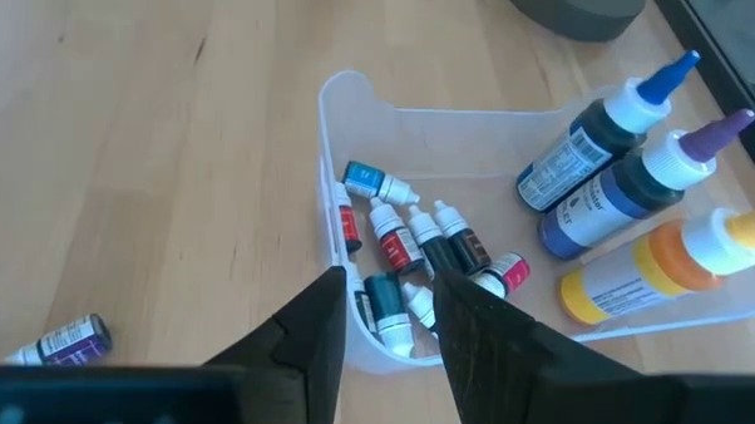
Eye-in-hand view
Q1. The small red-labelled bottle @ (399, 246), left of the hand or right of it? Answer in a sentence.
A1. With the gripper as reference, the small red-labelled bottle @ (399, 246) sits to the right.

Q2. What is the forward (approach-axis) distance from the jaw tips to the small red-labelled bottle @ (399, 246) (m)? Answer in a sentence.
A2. Looking down the gripper's axis, the fingertips are behind the small red-labelled bottle @ (399, 246) by 0.115 m.

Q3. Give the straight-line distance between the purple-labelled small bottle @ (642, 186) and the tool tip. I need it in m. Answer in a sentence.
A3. The purple-labelled small bottle @ (642, 186) lies roughly 0.174 m from the fingertips.

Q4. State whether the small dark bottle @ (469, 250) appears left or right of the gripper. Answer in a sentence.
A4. Horizontally, the small dark bottle @ (469, 250) is offset from the gripper to the right.

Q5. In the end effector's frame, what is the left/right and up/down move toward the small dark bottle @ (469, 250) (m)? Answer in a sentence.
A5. The sideways and vertical offset from the gripper's axis to the small dark bottle @ (469, 250) is 0.057 m right and 0.039 m down.

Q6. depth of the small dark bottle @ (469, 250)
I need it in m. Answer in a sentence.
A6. The small dark bottle @ (469, 250) has a depth from the camera of 0.235 m.

